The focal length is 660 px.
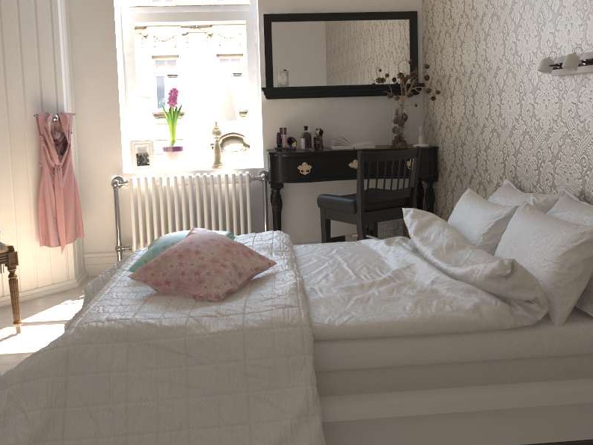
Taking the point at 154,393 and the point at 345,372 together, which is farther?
the point at 345,372

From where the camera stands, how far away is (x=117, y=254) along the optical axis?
4.44 meters

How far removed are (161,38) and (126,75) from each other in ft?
1.18

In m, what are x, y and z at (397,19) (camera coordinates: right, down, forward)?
(0.69, -1.39, 4.43)

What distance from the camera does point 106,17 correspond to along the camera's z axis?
168 inches

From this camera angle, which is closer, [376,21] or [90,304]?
[90,304]

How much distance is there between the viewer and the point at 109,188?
446 cm

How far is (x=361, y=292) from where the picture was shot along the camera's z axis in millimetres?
2220

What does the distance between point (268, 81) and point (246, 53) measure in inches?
14.7

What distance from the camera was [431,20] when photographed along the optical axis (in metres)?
4.24

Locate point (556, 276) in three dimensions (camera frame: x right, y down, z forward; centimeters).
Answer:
(79, 16, 202)

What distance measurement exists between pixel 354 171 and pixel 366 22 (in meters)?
1.06

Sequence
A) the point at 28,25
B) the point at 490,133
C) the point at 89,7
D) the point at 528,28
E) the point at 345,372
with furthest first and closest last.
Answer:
the point at 89,7, the point at 28,25, the point at 490,133, the point at 528,28, the point at 345,372

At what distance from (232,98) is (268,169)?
0.55 m

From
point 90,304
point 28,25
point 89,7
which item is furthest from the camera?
point 89,7

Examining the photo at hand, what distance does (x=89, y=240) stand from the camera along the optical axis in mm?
4511

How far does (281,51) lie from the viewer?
4.40 metres

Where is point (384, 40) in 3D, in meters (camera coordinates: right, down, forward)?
(0.61, -1.25, 4.44)

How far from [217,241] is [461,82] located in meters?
2.10

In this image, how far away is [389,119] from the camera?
4.55 meters

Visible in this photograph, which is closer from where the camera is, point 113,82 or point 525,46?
point 525,46

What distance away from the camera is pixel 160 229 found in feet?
14.9

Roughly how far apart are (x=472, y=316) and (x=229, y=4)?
11.0ft
